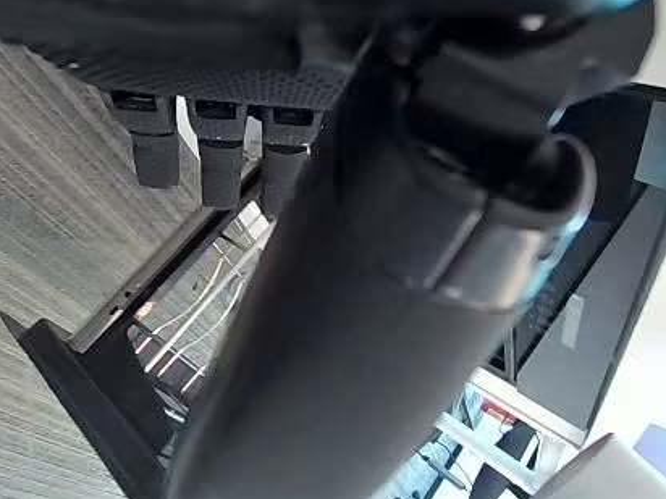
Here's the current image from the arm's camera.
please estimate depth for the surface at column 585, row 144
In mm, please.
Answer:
Approximately 342 millimeters.
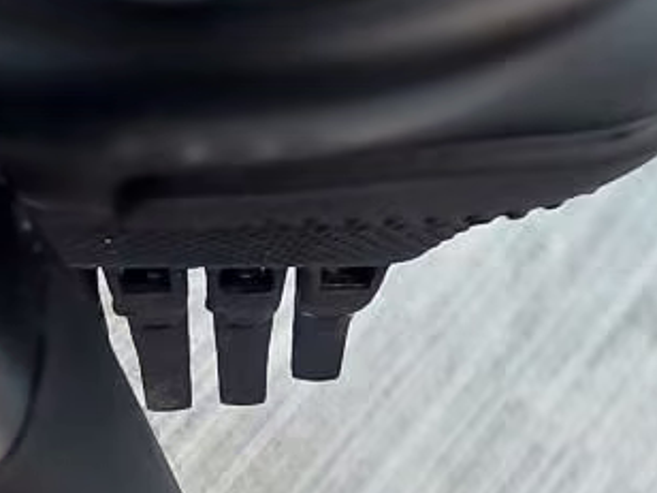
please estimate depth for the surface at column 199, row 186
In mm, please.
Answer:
Approximately 64 millimeters.
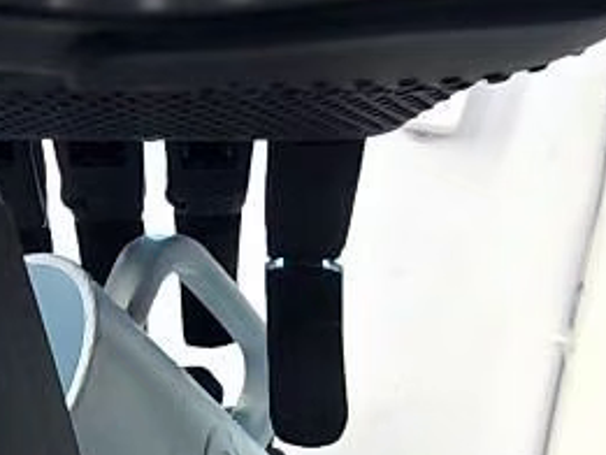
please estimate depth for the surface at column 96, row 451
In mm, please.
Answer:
Approximately 98 millimeters.
